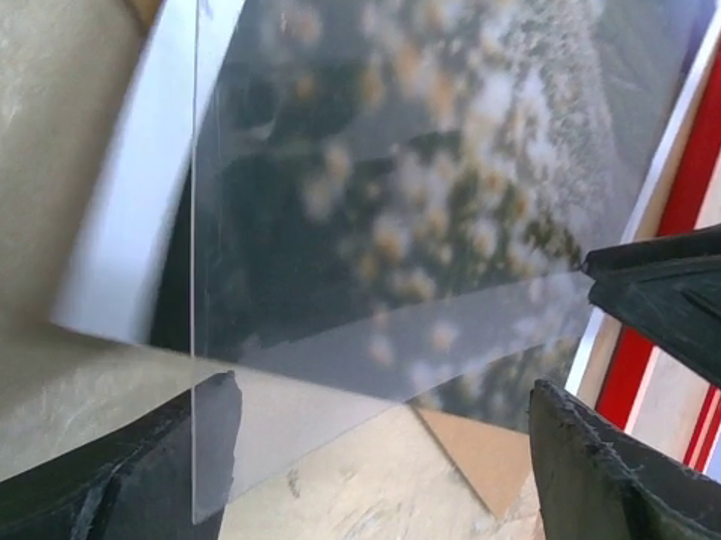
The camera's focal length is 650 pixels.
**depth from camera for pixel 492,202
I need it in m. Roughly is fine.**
0.24 m

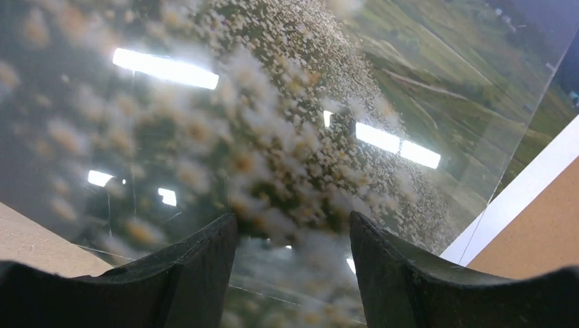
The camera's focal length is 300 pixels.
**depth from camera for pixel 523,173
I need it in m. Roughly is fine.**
0.15 m

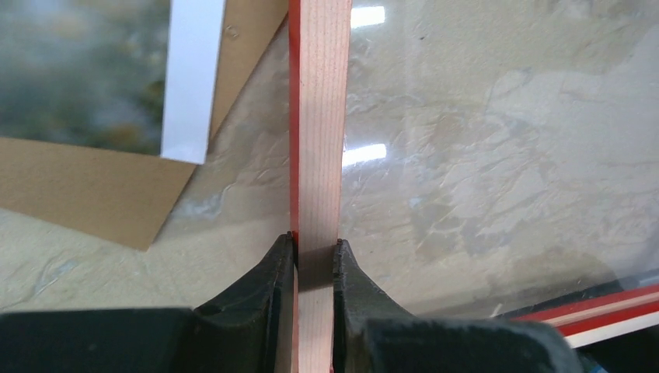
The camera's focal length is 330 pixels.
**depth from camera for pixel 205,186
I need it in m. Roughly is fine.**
0.15 m

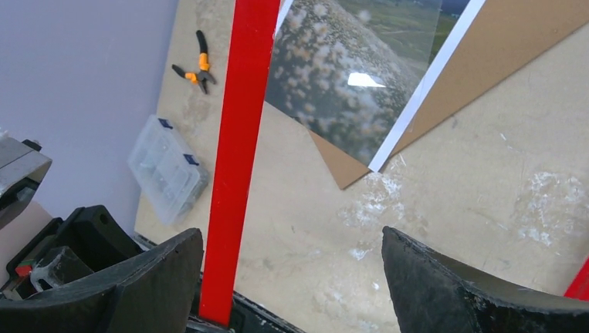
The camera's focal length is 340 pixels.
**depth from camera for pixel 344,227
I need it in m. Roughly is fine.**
0.47 m

